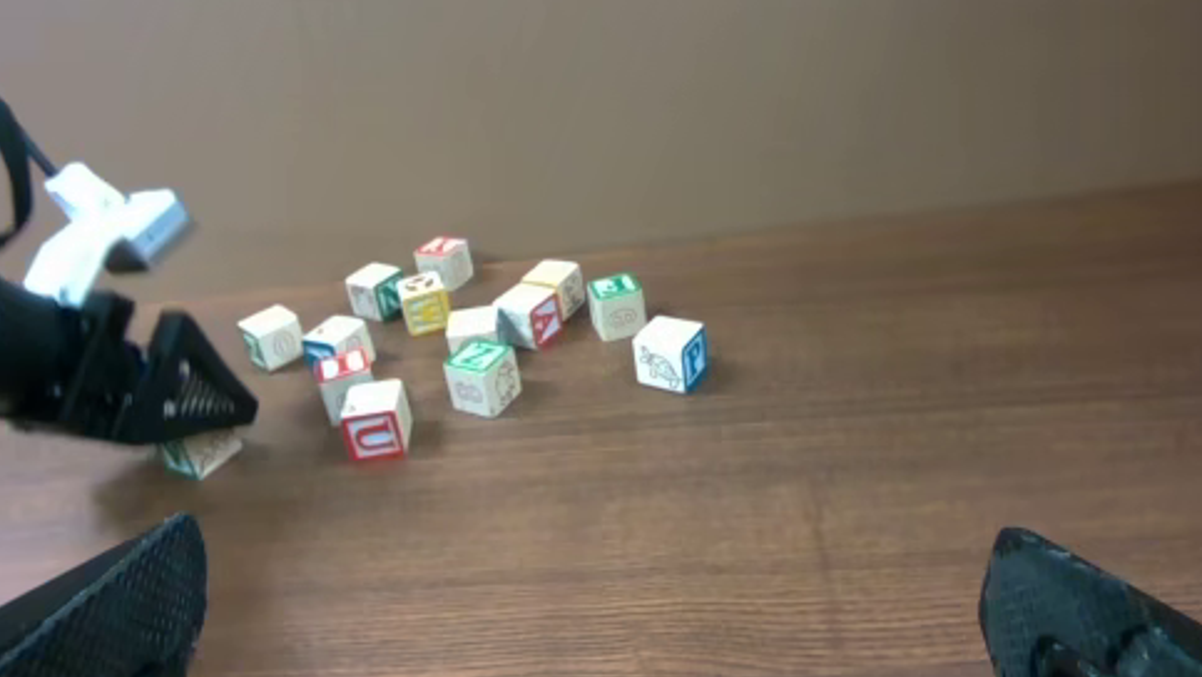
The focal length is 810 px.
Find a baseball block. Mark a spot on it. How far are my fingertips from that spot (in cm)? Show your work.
Where the fingertips would meet: at (592, 565), depth ≈ 9.5 cm
Baseball block: at (484, 369), depth ≈ 44.5 cm
Ahead = object depth - fingertip depth = 44.5 - 9.5 = 35.0 cm
Right of the fingertips ≈ -6.1 cm
Down from the fingertips ≈ 2.0 cm
Total distance = √(ahead² + right² + down²) = √(35.0² + (-6.1)² + 2.0²) = 35.6 cm
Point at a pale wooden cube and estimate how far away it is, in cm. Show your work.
Pixel: (670, 342)
Edges: (635, 354), (708, 354)
Size in pixels = 708 - 635 = 73 px
Actual size ≈ 4.0 cm
Depth = focal length · actual size / size in pixels = 810 · 4.0 / 73 = 44.4 cm
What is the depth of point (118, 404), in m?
0.38
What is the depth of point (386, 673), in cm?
30.8
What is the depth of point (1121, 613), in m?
0.07
